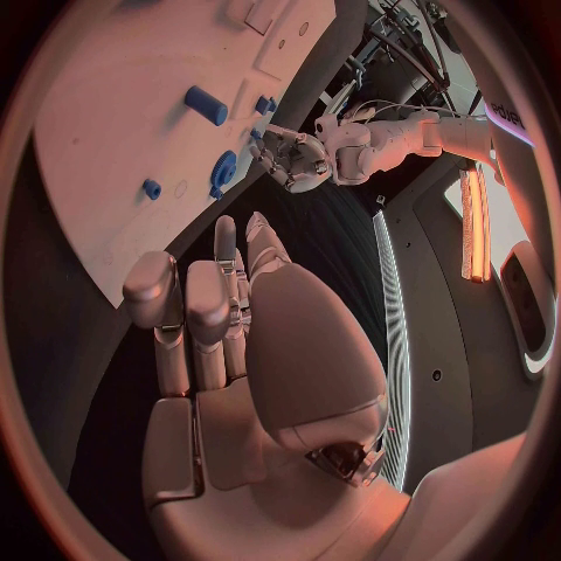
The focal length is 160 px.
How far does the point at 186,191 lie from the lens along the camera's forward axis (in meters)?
0.194

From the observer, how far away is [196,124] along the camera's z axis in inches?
5.02

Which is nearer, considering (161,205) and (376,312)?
(161,205)

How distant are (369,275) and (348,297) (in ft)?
2.260

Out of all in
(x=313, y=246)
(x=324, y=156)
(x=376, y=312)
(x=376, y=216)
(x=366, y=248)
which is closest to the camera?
(x=324, y=156)

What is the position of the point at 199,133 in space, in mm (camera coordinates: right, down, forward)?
(-90, -138, 142)

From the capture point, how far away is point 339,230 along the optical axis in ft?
4.920

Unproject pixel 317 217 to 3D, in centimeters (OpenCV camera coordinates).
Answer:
(36.3, -43.0, 129.8)

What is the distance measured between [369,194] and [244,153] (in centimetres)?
316.3

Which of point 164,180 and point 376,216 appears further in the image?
point 376,216

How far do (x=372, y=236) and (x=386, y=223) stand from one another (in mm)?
509

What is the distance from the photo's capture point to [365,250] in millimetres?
1825

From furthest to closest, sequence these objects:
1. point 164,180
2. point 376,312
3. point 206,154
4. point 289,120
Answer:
point 376,312 → point 289,120 → point 206,154 → point 164,180

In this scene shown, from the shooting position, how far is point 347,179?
29.1 centimetres

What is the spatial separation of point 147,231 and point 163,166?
0.237ft

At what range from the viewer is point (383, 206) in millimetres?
2544

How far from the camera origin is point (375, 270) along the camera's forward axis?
6.179 ft

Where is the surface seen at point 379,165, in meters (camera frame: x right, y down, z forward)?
(0.216, -0.191, 0.252)

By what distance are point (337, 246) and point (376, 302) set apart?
0.807m

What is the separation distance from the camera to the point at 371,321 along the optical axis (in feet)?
4.521

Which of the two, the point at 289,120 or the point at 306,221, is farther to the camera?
the point at 306,221

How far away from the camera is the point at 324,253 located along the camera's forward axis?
120.2 centimetres

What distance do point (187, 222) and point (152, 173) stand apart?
0.485ft
